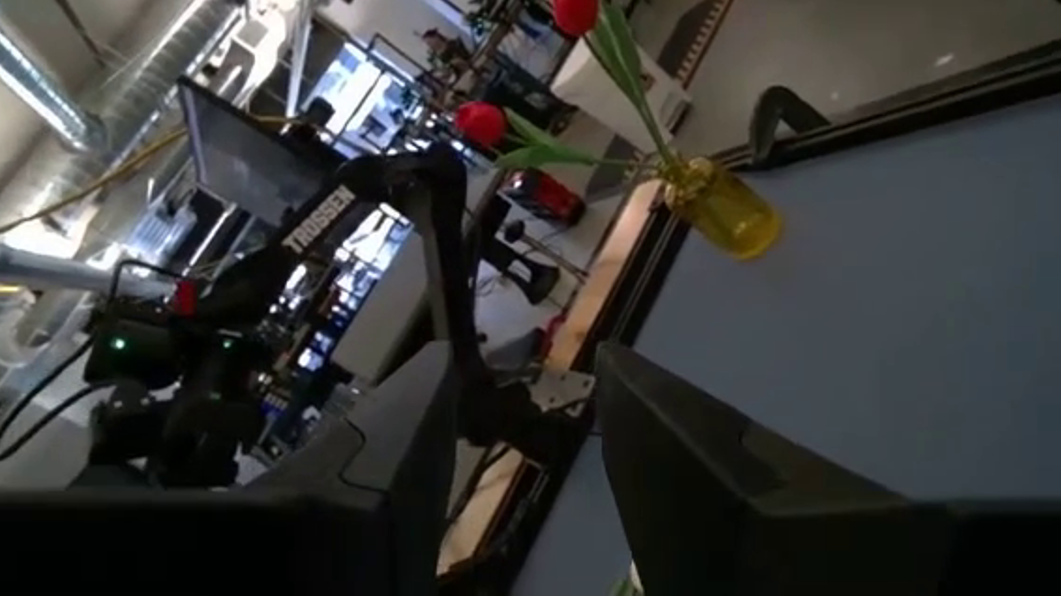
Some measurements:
**Pulling the yellow vase to centre it in the picture: is the trailing edge its right or left side?**
Right.

**Would cropping away the left half of this picture keep the yellow vase in view?**
Yes.

